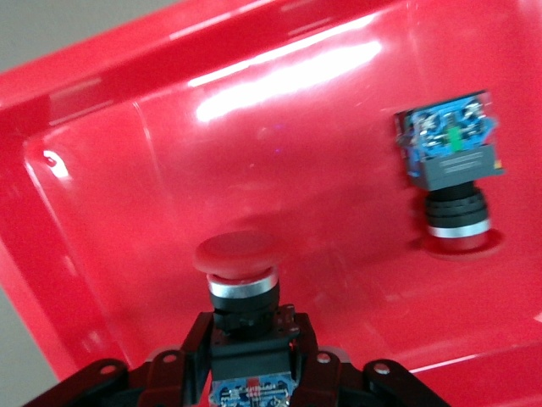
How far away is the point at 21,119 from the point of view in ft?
0.535

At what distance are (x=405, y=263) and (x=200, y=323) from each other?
0.407 feet

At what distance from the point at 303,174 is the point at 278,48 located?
66 millimetres

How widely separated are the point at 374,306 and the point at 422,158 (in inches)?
3.91

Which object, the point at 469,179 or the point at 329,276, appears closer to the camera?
the point at 469,179

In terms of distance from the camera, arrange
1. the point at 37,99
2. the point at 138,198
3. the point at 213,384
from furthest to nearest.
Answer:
the point at 138,198 → the point at 37,99 → the point at 213,384

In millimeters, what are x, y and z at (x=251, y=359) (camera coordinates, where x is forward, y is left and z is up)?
(129, 9, -60)

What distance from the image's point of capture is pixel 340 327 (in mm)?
209

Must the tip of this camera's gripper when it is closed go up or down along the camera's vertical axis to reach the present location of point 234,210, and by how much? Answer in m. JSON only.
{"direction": "up", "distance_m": 0.060}

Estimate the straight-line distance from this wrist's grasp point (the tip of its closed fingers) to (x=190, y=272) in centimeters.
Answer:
6.0

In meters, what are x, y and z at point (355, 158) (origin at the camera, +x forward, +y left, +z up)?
(0.181, -0.045, 0.027)

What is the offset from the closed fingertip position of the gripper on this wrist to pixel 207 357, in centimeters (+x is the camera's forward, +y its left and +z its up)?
(-2.0, 1.9, -0.4)

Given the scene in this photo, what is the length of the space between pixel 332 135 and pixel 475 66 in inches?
3.15

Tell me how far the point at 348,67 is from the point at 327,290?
0.128 metres

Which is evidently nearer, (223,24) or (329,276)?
(223,24)

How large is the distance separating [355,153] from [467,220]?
0.065 m

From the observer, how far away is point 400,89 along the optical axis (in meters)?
0.171

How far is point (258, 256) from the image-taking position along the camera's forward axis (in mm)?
133

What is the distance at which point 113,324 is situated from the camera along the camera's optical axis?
21.2 centimetres

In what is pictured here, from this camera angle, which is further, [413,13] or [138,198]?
[138,198]

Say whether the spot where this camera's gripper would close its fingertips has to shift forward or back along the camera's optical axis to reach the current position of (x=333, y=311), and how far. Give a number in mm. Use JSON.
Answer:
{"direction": "forward", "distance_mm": 42}

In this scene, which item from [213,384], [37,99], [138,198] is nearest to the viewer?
[213,384]

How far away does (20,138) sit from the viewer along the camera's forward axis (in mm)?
176

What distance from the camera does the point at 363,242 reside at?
0.194 m

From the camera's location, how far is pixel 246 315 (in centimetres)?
13.0

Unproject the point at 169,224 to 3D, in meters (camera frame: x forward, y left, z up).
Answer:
(0.194, 0.061, -0.010)

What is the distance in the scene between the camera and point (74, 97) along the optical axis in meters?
0.161
